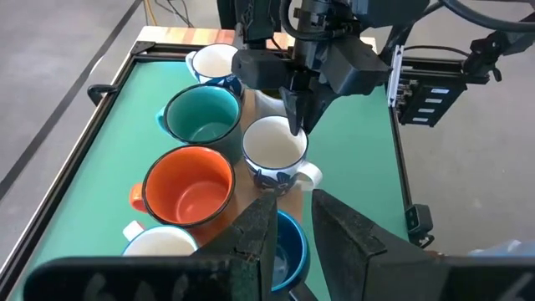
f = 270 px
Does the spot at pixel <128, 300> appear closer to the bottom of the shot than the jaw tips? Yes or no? yes
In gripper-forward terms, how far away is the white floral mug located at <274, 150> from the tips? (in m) 0.236 m
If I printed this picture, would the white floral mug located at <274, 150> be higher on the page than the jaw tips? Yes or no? yes
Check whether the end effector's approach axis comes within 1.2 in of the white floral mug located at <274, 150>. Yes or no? no
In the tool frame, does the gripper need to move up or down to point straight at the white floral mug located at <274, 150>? down
